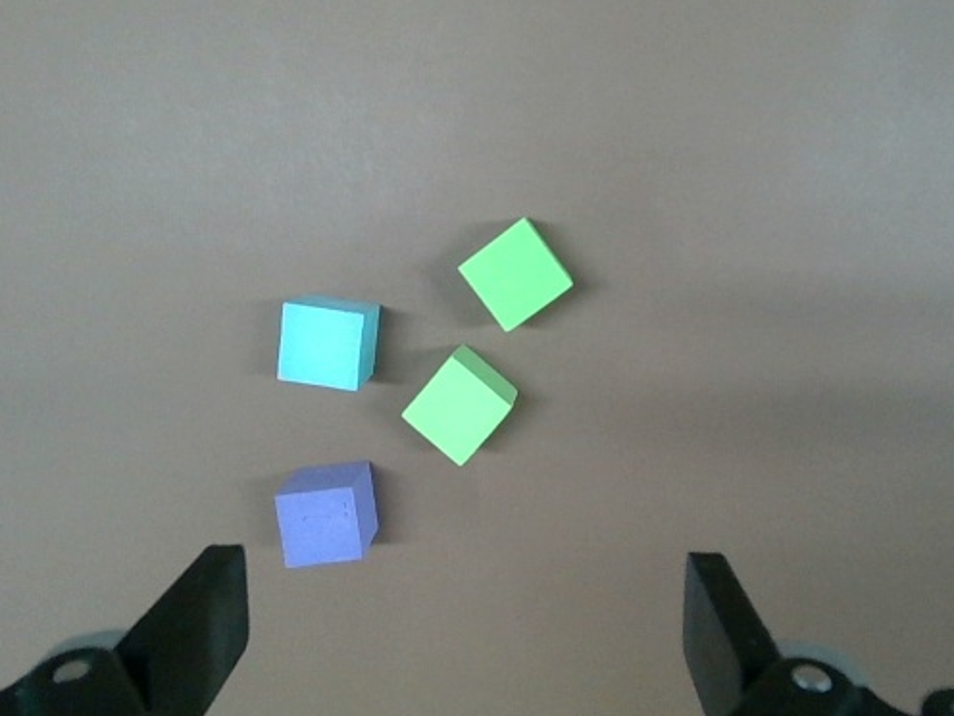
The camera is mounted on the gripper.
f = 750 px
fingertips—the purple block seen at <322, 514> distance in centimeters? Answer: 43.8
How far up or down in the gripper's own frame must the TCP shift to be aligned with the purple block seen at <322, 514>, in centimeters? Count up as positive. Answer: -13.1
